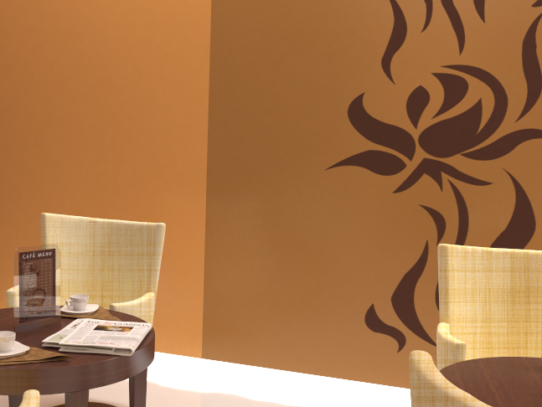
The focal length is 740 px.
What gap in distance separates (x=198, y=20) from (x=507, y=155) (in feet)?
6.05

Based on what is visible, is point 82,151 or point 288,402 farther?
point 82,151

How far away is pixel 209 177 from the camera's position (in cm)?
432

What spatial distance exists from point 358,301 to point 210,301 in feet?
2.91

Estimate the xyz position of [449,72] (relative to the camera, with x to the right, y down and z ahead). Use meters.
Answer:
(0.91, -0.67, 3.88)

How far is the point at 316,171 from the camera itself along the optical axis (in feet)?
13.6

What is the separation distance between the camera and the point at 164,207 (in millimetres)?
4423

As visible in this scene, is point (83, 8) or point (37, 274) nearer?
point (37, 274)

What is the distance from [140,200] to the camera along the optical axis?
447cm

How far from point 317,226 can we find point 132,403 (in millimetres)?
1553

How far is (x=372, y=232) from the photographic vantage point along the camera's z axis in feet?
13.3

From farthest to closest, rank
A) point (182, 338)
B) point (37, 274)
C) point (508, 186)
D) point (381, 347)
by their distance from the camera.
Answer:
point (182, 338)
point (381, 347)
point (508, 186)
point (37, 274)

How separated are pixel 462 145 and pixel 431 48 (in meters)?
0.52

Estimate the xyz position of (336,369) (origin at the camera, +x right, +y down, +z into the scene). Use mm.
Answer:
(370, 943, 4195)

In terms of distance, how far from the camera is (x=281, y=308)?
14.0ft

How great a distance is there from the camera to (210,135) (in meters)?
4.30

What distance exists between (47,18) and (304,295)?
2301mm

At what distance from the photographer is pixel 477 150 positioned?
12.7 ft

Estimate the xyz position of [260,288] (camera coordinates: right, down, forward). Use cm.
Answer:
(-6, 49, 429)

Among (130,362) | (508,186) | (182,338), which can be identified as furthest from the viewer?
(182,338)

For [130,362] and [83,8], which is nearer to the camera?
[130,362]

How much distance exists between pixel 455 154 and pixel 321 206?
2.49ft

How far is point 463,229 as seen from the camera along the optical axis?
3927 millimetres
